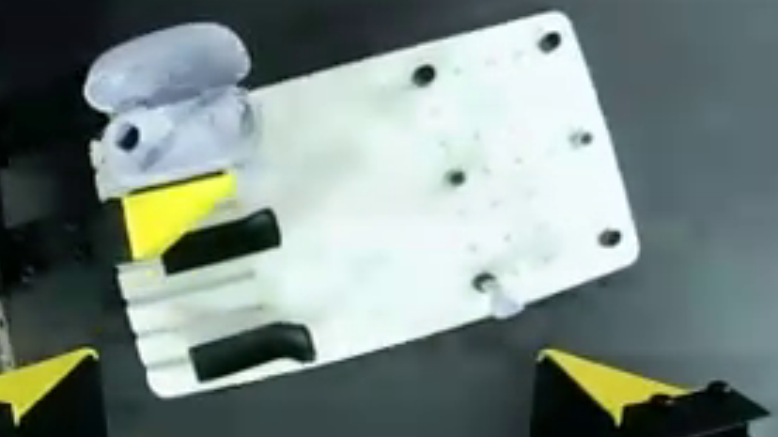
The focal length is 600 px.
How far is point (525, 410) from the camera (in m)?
0.32
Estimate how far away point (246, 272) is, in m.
0.33
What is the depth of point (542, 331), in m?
0.33
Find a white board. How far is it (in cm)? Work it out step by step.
Location: (412, 190)
Edge pixels: (325, 71), (402, 342)
Size in pixels = sqrt((402 - 325)^2 + (342 - 71)^2) = 282 px
Actual size ≈ 15.9 cm
Depth = focal length * actual size / size in pixels = 600 * 15.9 / 282 = 33.8 cm
